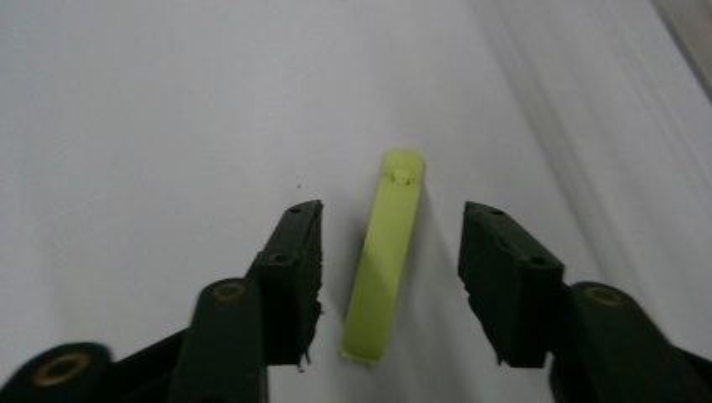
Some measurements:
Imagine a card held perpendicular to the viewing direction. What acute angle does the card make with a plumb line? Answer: 79°
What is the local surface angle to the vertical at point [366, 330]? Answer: 87°
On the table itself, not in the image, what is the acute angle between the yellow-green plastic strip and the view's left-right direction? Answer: 76°
